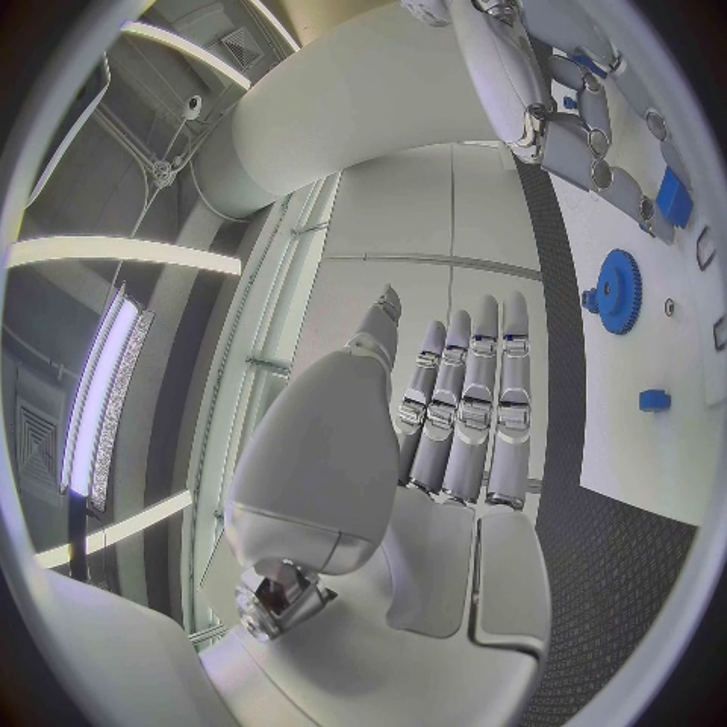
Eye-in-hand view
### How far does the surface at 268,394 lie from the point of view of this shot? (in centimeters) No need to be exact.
That's 178 cm.

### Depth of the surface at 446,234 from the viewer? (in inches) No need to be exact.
It's roughly 42 in from the lens.

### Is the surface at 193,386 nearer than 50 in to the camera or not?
No.

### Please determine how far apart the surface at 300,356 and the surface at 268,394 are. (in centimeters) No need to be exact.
It's about 77 cm.

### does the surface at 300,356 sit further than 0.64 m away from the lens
Yes.

